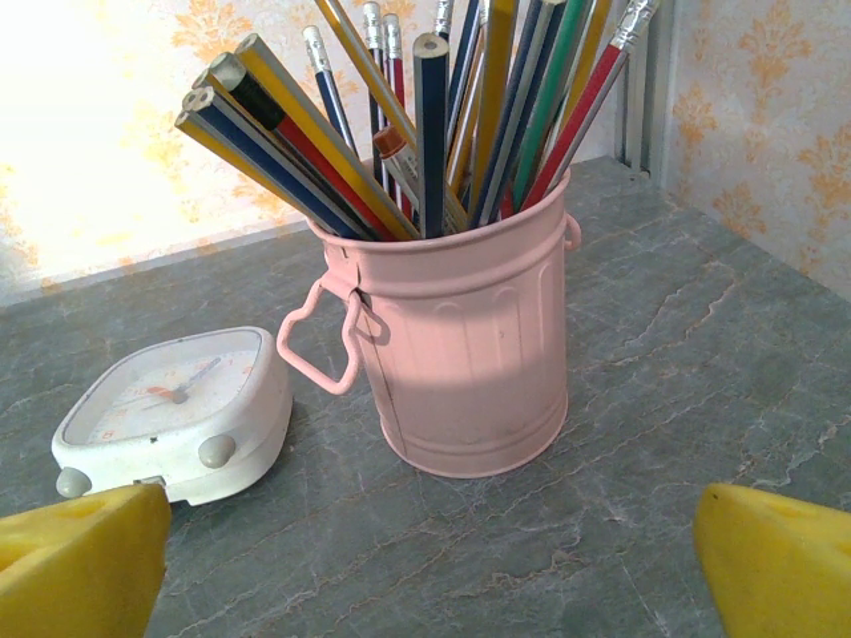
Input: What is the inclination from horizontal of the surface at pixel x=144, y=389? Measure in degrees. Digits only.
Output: 9
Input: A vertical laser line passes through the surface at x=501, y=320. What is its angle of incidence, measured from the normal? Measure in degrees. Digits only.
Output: 89
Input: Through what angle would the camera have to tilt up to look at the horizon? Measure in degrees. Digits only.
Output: 35
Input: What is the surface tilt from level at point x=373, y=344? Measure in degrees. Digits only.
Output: 86
